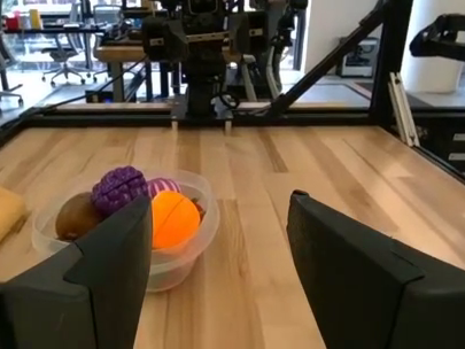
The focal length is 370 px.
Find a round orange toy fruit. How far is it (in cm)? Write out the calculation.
Position in the image: (175, 211)
Edge pixels: (175, 191), (177, 243)
Size in pixels = √((177 − 175)² + (243 − 191)²) = 52 px
Physical size ≈ 4.4 cm
Depth = focal length × physical size / size in pixels = 370 × 4.4 / 52 = 31.3 cm
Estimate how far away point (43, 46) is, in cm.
425.3
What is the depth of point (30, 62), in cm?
434.6
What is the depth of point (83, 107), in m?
0.878
